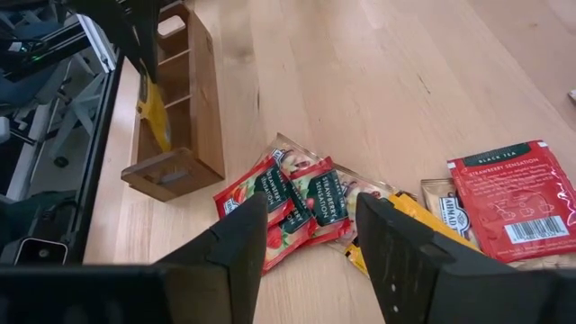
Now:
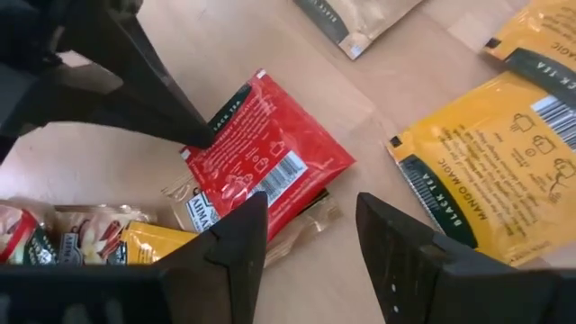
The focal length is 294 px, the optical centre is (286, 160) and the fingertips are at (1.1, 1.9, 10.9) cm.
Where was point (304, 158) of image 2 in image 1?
[567, 226]
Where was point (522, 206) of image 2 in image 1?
out of view
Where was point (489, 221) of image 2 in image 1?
out of view
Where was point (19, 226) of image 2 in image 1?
[310, 165]
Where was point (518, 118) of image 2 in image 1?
out of view
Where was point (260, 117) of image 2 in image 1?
[536, 177]
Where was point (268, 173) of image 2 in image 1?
[531, 220]
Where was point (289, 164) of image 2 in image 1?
[553, 224]
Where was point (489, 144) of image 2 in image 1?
out of view
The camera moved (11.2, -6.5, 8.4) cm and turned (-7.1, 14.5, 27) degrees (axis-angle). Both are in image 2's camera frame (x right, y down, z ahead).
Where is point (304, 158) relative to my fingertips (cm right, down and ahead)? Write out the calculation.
In image 1: (567, 226)
Lens distortion: small
With the camera's turn undone = (567, 226) rotated by (7.1, -14.5, -27) degrees = (445, 86)
Disparity in x = 445 − 304 = 141 px
Pixels from centre = 445 − 286 = 159 px
Depth = (focal length × move right − pixels from centre × move ahead) / disparity = (294 × 11.2 − 159 × 8.4) / 141 = (3292.8 − 1335.6) / 141 = 1957.2 / 141 = 13.9 cm
Right of the camera = (x − centre x) × depth / focal length = (304 − 286) × 13.9 / 294 = 0.9 cm
Down from the camera = (y − centre y) × depth / focal length = (158 − 160) × 13.9 / 294 = -0.1 cm
From the fingertips = (right, down, depth) − fingertips = (0.9, -0.1, 13.9) − (1.1, 1.9, 10.9) = (-0.2, -2.0, 3.0) cm
Between the fingers? no
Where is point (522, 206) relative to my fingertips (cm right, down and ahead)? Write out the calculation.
In image 1: out of view, so can't triangulate
Estimated depth ≈ 10.8 cm
Right of the camera = (x − centre x) × depth / focal length = (522 − 286) × 10.8 / 294 = 8.7 cm
Down from the camera = (y − centre y) × depth / focal length = (206 − 160) × 10.8 / 294 = 1.7 cm
From the fingertips = (right, down, depth) − fingertips = (8.7, 1.7, 10.8) − (1.1, 1.9, 10.9) = (7.6, -0.2, -0.1) cm
Between the fingers? no
